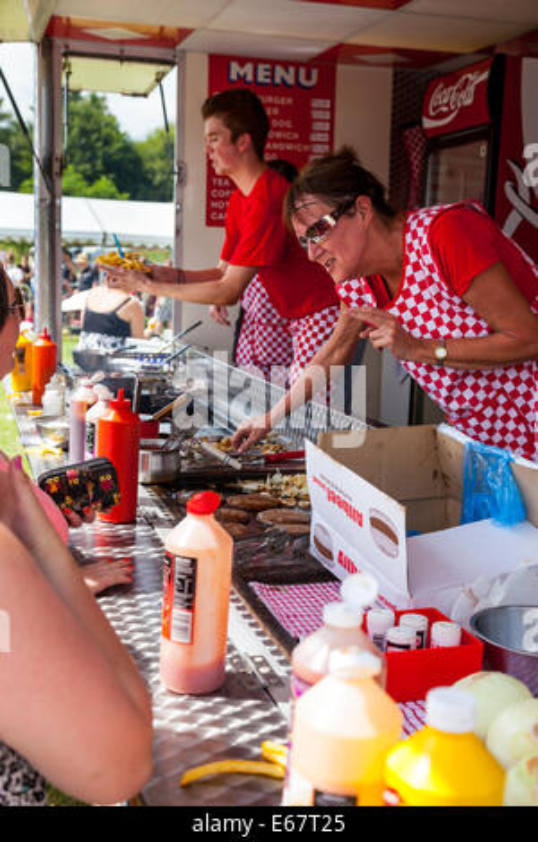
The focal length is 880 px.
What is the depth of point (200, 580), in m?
1.227
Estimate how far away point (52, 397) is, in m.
3.506
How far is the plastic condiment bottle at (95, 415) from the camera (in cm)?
224.2
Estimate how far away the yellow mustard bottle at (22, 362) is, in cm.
407.8
